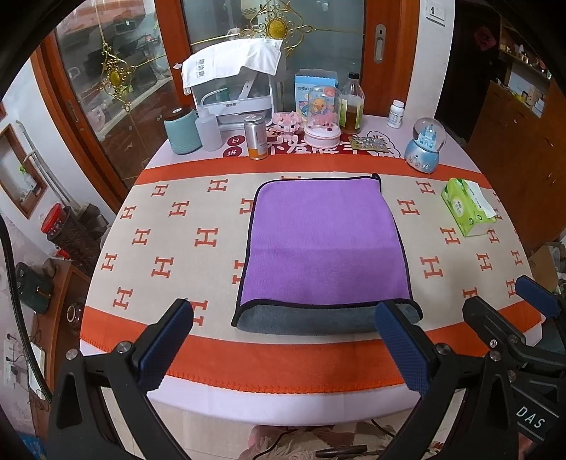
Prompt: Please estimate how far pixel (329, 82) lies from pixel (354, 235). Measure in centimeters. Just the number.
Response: 45.3

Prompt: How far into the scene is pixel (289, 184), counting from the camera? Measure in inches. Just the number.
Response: 18.6

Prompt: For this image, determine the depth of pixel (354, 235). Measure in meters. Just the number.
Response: 0.391

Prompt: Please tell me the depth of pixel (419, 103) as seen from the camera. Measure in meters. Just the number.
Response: 0.620

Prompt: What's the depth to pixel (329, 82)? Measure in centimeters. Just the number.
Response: 49.3

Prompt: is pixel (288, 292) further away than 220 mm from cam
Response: yes

